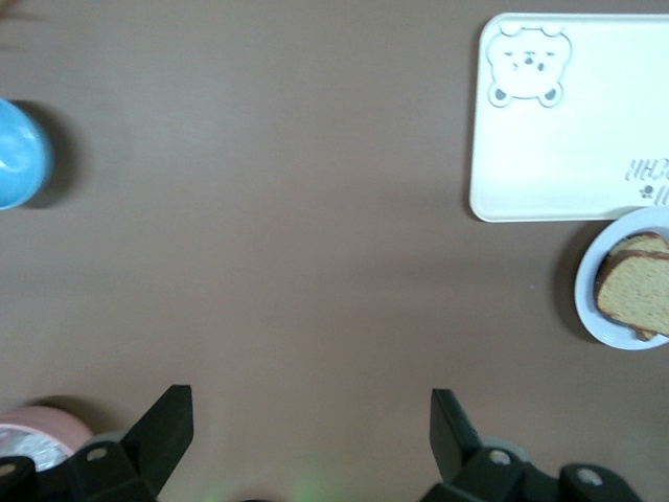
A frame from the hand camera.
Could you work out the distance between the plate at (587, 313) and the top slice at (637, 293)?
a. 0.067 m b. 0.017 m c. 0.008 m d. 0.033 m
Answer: a
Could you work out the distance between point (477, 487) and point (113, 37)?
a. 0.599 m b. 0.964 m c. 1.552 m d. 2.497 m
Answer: a
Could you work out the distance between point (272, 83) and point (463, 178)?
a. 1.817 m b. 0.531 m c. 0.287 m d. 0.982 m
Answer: c
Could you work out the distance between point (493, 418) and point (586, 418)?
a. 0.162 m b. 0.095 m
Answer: a
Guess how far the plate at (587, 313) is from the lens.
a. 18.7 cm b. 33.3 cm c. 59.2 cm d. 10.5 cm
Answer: c
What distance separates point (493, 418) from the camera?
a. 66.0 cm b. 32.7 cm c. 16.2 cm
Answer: a
